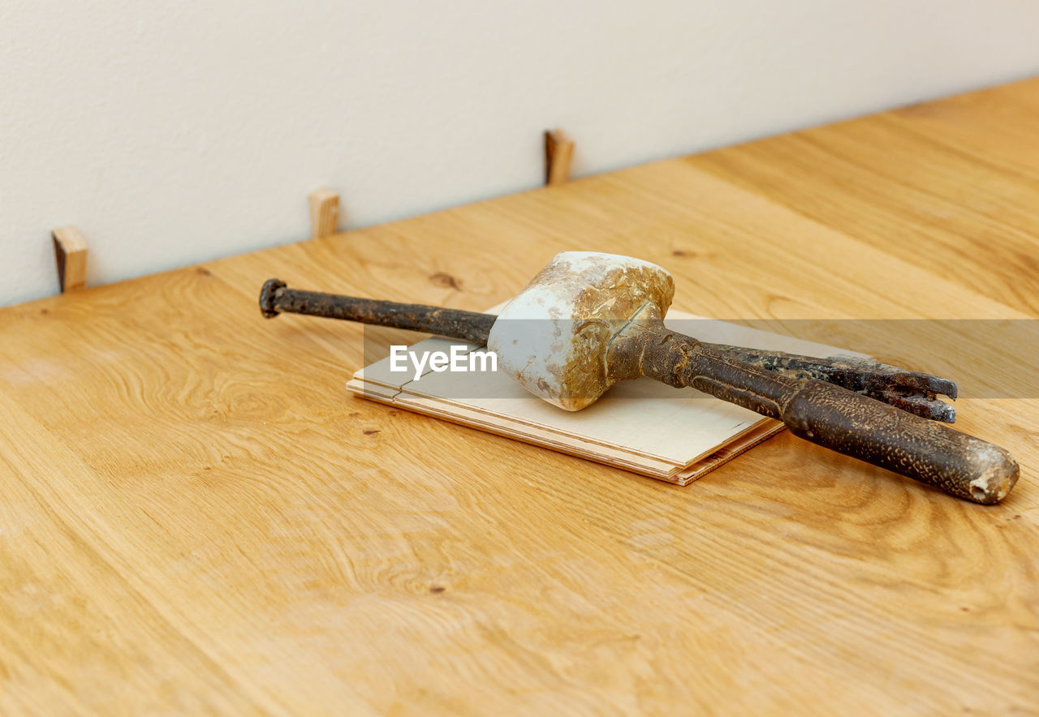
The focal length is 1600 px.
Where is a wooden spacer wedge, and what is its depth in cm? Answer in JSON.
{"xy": [70, 259], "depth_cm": 119.6}
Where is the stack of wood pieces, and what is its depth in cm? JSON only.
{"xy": [608, 423], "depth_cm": 99.2}
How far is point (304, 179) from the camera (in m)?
1.31
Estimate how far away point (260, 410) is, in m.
1.05
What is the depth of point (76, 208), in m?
1.20
